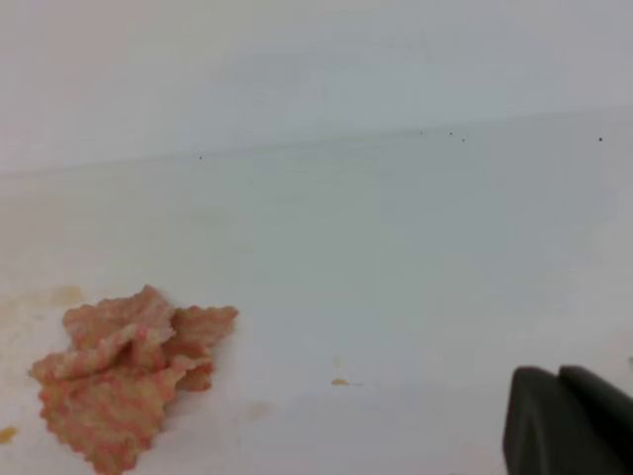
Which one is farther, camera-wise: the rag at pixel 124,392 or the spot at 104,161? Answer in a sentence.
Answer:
For the rag at pixel 124,392 versus the spot at 104,161, the deeper object is the spot at 104,161.
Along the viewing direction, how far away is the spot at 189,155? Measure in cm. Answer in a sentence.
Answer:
From the lens, the spot at 189,155 is about 56.5 centimeters away.
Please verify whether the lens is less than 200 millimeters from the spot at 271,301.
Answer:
No
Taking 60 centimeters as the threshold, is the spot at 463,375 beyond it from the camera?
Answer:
No
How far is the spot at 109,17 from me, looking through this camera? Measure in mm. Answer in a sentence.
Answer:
Along the camera's viewing axis, the spot at 109,17 is 499 millimeters out.
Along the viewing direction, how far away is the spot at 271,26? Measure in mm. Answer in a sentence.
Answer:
In this image, the depth of the spot at 271,26 is roughly 507 millimeters.
